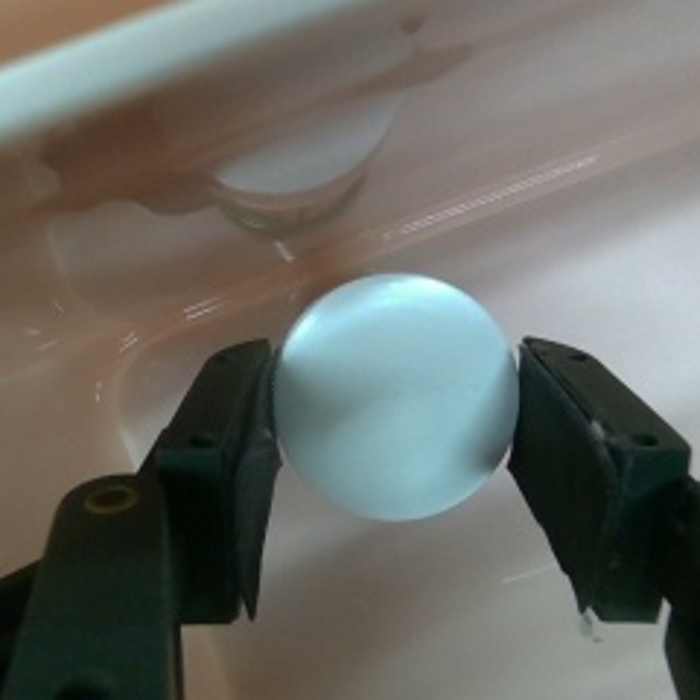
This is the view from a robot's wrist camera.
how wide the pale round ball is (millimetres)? 37 mm
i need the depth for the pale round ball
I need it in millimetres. 96 mm
